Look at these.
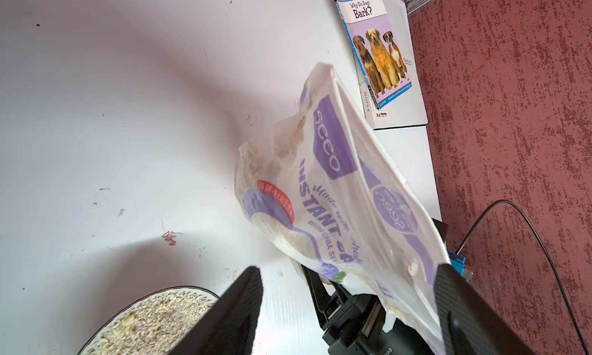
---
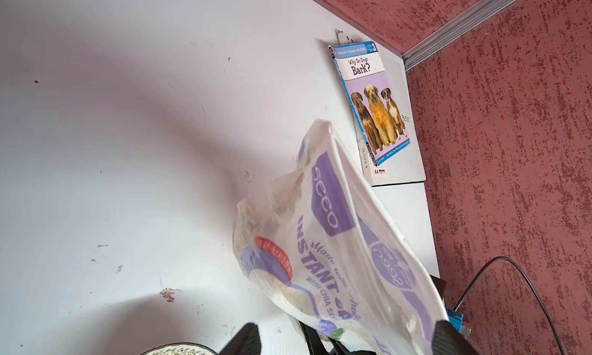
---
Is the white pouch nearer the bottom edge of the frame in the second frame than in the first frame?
Yes.
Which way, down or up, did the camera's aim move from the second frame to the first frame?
Down.
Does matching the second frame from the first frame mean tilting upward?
Yes.
